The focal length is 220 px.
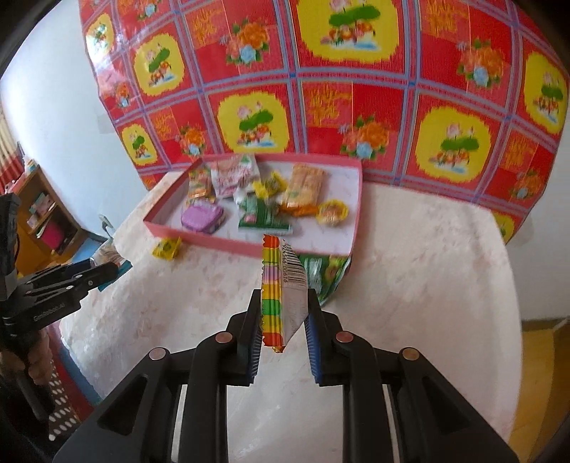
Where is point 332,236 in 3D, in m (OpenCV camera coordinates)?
(0.052, -0.003, 0.239)

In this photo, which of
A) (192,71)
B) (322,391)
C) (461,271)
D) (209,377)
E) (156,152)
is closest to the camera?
(209,377)

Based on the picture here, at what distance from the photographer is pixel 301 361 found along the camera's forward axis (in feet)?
0.526

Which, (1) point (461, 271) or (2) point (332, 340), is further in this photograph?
(1) point (461, 271)

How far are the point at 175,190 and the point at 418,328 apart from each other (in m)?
0.371

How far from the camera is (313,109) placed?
0.811ft

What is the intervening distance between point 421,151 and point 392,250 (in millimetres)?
145

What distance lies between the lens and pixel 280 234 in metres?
0.247

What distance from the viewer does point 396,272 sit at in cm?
20.1

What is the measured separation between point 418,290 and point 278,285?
0.541 ft

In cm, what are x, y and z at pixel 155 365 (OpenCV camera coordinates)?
(-4.3, 4.2, 5.4)

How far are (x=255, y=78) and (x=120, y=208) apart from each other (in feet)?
2.523

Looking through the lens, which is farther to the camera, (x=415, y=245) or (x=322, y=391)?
(x=415, y=245)

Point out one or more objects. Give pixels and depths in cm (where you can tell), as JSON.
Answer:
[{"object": "green bag", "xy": [327, 277], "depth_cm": 17.7}, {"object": "wooden shelf", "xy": [39, 217]}, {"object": "rainbow-striped packet", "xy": [280, 285], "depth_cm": 9.3}]

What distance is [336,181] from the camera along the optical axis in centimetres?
30.1

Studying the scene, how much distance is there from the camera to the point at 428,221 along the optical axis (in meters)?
0.234

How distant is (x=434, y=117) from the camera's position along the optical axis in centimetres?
19.1

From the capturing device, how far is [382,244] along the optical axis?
0.744ft
